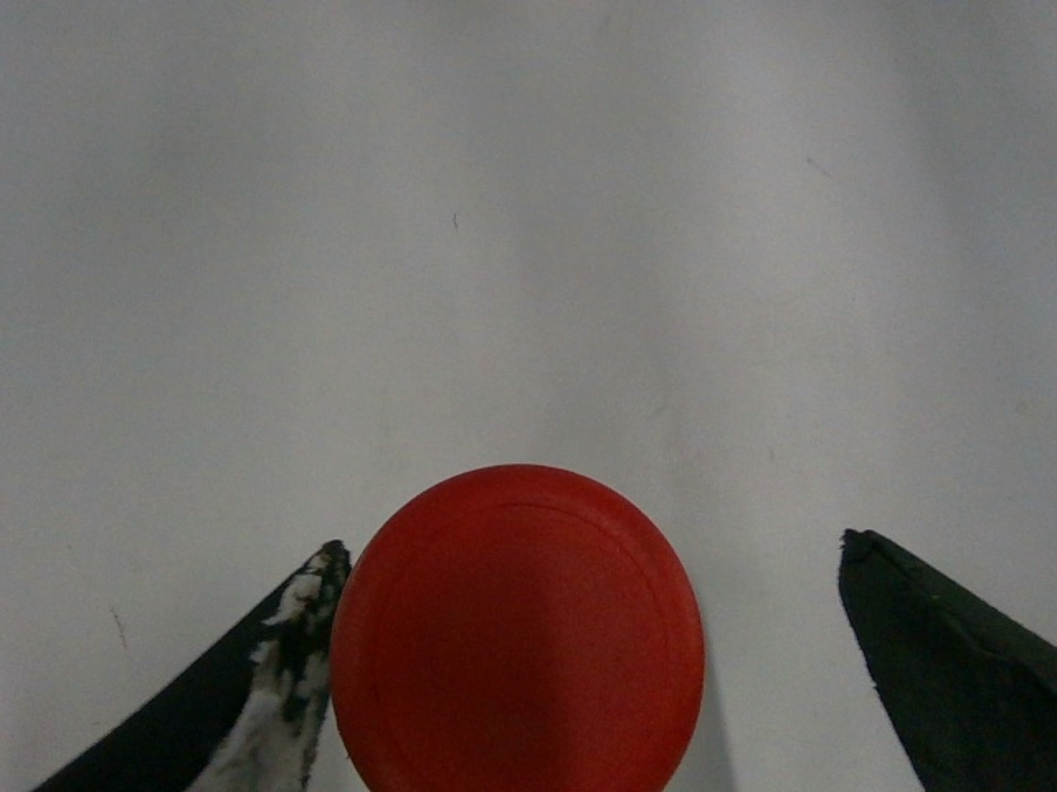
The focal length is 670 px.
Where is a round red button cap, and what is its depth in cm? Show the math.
Location: (519, 642)
Opposite edges: (334, 628), (701, 628)
Size in the image = 701 − 334 = 367 px
Physical size ≈ 4.2 cm
Distance = focal length × physical size / size in the image = 670 × 4.2 / 367 = 7.7 cm
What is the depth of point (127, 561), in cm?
13.8
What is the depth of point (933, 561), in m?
0.140
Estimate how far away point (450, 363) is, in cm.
15.0
